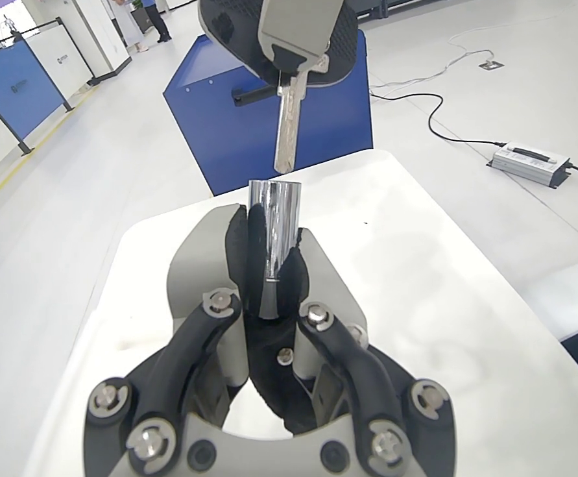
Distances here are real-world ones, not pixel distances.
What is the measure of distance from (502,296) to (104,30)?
6724 millimetres

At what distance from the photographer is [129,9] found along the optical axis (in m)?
5.675

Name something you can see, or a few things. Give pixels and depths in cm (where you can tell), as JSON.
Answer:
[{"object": "silver key", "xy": [287, 123]}, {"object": "blue cabinet", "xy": [187, 110], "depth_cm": 63.3}]

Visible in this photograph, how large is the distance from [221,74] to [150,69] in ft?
18.402

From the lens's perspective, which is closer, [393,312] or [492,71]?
[393,312]

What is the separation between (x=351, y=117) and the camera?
67.4 centimetres

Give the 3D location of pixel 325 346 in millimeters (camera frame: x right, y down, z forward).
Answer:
(9, 28, 81)

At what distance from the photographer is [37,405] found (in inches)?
43.00

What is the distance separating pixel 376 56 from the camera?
292.8cm

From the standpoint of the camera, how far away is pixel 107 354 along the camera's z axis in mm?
406

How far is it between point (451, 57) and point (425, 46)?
16.43 inches

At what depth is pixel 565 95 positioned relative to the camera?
174.5 centimetres

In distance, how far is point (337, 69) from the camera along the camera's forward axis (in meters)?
0.119

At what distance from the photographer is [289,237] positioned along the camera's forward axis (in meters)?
0.110

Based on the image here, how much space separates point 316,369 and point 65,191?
3.059m

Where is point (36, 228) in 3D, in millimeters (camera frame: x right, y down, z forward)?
(-1859, -72, 2132)

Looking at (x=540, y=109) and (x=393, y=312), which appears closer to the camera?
(x=393, y=312)

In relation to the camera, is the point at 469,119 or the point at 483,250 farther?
the point at 469,119
